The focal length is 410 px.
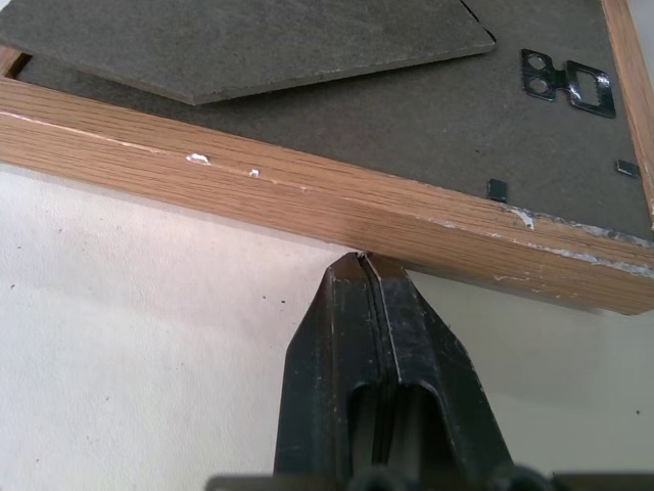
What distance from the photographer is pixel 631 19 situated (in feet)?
0.478

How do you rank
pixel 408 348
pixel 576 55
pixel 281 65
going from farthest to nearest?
1. pixel 576 55
2. pixel 281 65
3. pixel 408 348

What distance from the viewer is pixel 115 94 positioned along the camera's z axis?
88mm

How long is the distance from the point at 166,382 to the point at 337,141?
0.068m

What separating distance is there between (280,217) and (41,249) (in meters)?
0.058

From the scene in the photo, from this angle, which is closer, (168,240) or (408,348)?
(408,348)

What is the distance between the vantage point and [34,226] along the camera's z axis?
98 millimetres

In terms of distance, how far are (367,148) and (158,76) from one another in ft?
0.151

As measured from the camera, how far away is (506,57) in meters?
0.120

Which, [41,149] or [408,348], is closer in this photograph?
[408,348]

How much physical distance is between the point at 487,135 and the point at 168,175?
78 millimetres

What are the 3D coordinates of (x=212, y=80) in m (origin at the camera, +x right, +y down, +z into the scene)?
(-0.023, -0.034, 0.081)

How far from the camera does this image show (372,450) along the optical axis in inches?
2.54

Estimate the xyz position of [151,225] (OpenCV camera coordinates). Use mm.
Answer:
(-45, -5, 102)

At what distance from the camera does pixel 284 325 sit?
96mm

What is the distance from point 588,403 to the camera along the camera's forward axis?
104 millimetres

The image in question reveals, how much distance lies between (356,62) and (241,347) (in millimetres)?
73

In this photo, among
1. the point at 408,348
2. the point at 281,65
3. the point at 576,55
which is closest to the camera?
the point at 408,348

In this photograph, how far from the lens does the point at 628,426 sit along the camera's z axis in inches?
4.05

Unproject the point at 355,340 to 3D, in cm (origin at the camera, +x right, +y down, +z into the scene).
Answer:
(0.4, 1.5, 6.4)

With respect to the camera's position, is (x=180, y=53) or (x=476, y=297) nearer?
(x=180, y=53)

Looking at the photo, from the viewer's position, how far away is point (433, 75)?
0.109 meters
